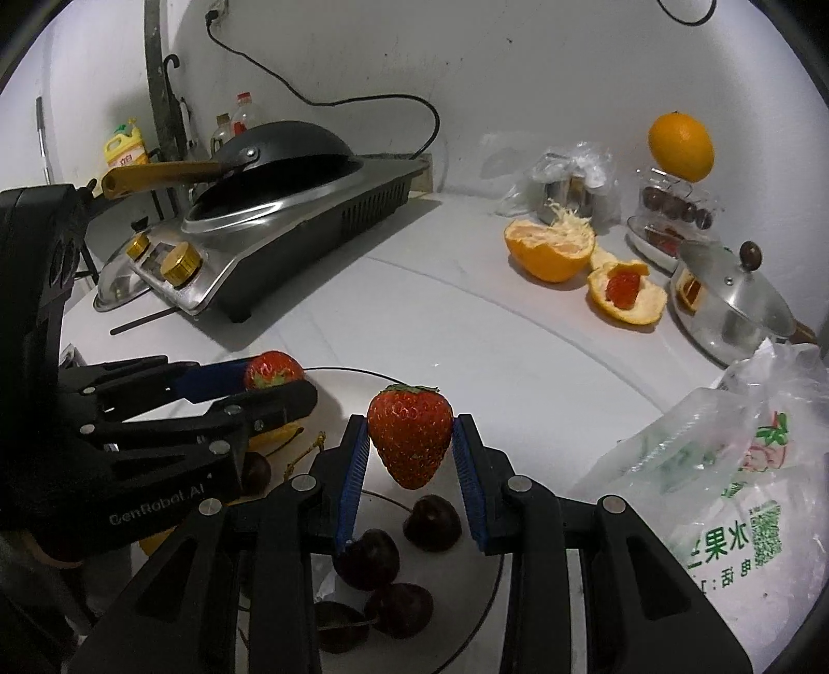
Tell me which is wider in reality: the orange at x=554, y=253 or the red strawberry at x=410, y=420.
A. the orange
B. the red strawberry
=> A
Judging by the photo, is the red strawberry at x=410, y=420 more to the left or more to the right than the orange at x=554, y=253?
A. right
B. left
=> B
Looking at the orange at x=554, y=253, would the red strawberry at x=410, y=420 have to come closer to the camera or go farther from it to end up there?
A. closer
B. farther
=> B
